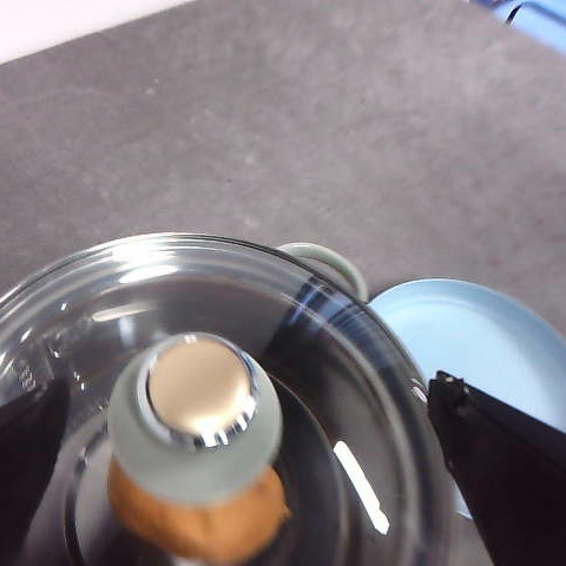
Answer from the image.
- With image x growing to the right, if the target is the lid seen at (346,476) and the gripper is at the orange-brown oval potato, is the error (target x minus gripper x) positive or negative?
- positive
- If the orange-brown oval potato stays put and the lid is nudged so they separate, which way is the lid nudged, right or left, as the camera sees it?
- right
